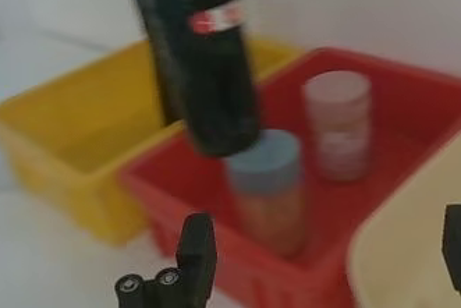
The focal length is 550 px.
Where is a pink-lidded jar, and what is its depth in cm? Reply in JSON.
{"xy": [337, 96], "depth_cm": 41.8}
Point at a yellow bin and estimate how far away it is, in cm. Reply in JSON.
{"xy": [64, 134], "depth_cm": 52.6}
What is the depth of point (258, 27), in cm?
58.1
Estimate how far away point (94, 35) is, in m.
0.743
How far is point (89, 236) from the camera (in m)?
0.424
